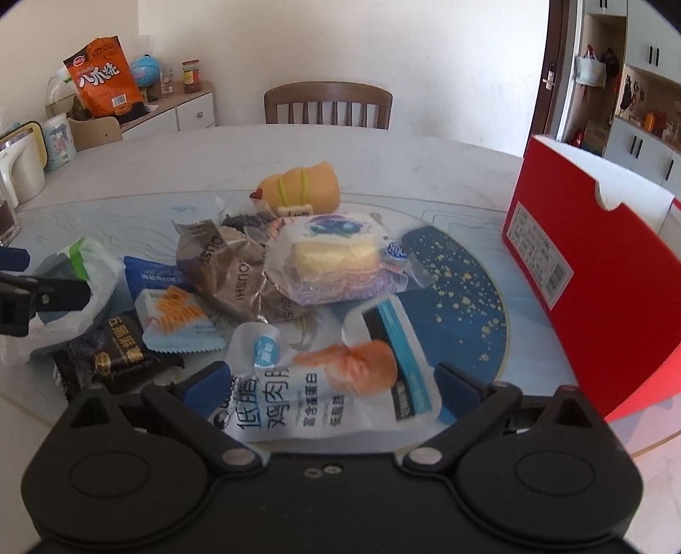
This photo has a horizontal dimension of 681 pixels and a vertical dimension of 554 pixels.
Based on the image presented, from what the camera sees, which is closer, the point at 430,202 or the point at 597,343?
the point at 597,343

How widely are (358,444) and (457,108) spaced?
1.241m

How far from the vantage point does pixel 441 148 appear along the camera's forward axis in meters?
0.481

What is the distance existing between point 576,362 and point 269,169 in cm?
38.0

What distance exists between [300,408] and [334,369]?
0.97 inches

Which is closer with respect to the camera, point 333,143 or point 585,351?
point 585,351

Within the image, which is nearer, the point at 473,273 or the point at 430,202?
the point at 473,273

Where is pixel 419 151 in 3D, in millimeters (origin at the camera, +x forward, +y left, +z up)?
(451, -135, 218)

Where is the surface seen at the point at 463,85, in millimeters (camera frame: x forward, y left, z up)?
(929, -488, 767)

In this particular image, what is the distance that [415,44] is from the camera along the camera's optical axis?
84.9 centimetres

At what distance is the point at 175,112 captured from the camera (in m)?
0.788

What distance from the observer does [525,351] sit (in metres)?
0.179

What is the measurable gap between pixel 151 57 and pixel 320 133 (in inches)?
39.15

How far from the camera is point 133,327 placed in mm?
153

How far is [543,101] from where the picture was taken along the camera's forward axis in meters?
2.044

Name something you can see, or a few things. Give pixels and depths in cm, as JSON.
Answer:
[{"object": "blue-and-orange snack packet", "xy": [175, 315], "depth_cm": 16.2}, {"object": "wrapped cake", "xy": [336, 260], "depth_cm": 18.3}, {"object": "black packet", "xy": [115, 358], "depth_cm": 13.2}, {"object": "white chicken-sausage pouch", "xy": [307, 384], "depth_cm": 14.3}, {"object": "round blue placemat", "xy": [460, 307], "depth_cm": 20.7}, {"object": "open red box", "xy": [596, 264], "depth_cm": 14.7}]

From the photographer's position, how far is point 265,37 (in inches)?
33.83

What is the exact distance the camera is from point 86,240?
17.1cm
